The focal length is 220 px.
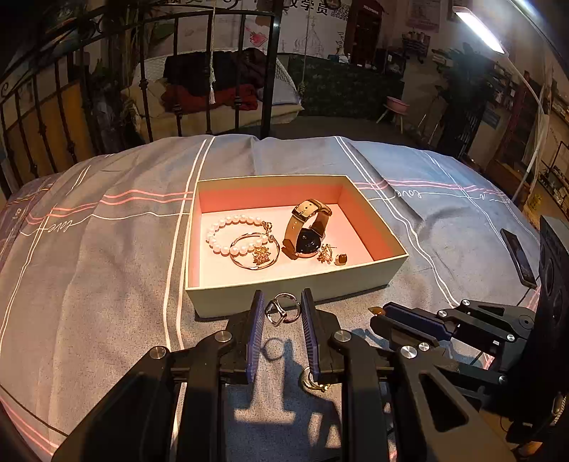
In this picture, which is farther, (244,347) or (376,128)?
(376,128)

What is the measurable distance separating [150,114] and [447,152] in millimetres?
2890

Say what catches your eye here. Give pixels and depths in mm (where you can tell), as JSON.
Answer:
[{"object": "box", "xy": [344, 286], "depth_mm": 191}, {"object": "silver ring", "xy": [280, 312]}]

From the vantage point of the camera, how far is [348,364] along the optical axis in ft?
0.21

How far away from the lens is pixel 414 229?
284 mm

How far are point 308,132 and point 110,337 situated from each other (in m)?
2.05

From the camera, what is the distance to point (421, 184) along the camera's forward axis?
15.00 inches

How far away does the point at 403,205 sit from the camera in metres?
0.32

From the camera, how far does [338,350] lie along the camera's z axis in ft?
0.24

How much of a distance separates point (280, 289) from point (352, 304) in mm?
81

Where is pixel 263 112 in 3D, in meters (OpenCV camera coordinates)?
(-0.082, -0.506, 0.766)

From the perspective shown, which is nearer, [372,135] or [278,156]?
[278,156]

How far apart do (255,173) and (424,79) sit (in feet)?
10.67

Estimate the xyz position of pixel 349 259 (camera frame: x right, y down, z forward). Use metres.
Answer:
(0.075, 0.023, 0.242)

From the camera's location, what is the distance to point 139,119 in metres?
0.93

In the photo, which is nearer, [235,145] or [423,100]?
[235,145]

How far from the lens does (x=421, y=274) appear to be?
8.51 inches

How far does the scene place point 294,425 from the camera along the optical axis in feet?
0.38
